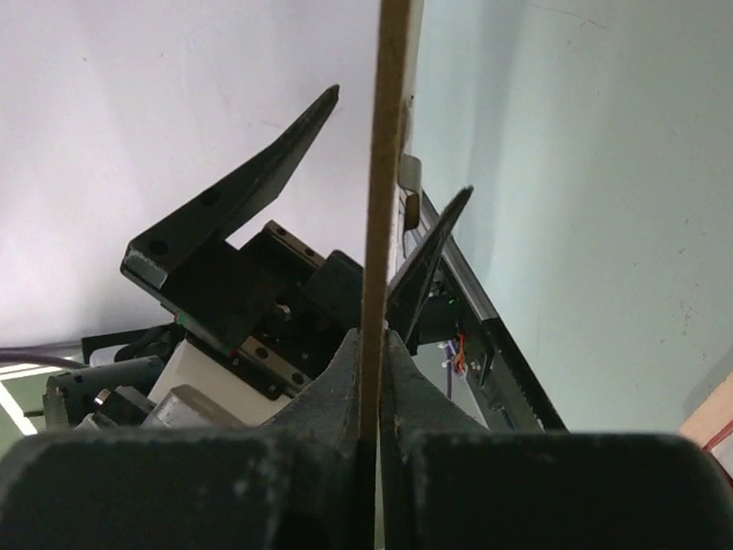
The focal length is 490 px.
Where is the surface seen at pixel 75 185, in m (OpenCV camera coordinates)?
(-0.449, -0.138, 0.762)

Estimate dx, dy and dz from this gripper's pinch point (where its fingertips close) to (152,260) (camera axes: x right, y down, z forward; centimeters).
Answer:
(-9.2, -2.4, 5.8)

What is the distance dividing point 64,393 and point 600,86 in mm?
371

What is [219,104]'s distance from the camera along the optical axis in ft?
2.40

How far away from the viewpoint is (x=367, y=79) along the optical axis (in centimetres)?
75.4

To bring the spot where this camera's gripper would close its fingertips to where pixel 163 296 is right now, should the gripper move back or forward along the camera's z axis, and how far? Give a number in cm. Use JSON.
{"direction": "forward", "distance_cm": 6.3}

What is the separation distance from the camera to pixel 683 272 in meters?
0.29

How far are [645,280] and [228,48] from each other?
2.009ft

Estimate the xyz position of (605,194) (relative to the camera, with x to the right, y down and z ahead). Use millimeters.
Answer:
(170, -58, 347)

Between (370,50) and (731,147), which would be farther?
(370,50)

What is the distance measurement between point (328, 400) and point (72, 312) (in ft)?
3.24

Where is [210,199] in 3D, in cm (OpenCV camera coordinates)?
(-7.2, -3.4, 22.7)

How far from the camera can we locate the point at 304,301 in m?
0.25

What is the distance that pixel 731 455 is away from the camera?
263mm

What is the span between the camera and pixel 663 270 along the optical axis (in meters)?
0.30

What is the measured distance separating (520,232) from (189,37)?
513 mm

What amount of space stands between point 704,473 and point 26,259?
3.243ft

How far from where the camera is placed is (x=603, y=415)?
0.39 metres

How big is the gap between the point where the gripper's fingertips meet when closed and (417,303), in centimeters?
8.5

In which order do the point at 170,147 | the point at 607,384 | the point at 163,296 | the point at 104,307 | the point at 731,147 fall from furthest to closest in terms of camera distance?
the point at 104,307 > the point at 170,147 > the point at 607,384 > the point at 731,147 > the point at 163,296

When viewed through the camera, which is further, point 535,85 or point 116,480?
point 535,85

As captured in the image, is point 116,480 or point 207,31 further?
point 207,31

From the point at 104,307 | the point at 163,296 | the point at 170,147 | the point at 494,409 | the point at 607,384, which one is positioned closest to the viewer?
the point at 163,296

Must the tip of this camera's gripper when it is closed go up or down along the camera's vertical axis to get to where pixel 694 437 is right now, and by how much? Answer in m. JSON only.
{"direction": "down", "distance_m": 0.074}

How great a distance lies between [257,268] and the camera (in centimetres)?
24.4

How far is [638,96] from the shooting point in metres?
0.30

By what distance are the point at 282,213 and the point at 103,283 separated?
347mm
